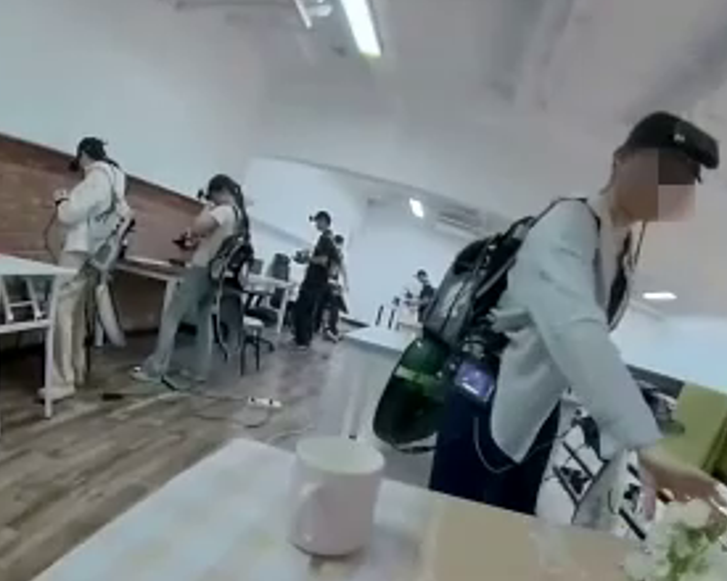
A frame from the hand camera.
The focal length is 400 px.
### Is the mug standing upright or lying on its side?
Standing upright

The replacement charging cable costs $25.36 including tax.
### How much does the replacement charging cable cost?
The replacement charging cable costs $25.36.

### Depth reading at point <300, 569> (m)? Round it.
Approx. 0.3 meters.

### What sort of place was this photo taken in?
It is a large indoor room with white walls, a wood-look floor and several tables.

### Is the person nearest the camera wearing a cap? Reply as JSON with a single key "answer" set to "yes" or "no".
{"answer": "yes"}

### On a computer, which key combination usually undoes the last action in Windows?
Ctrl + Z

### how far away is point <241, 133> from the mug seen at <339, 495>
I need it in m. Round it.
Approx. 4.6 meters.

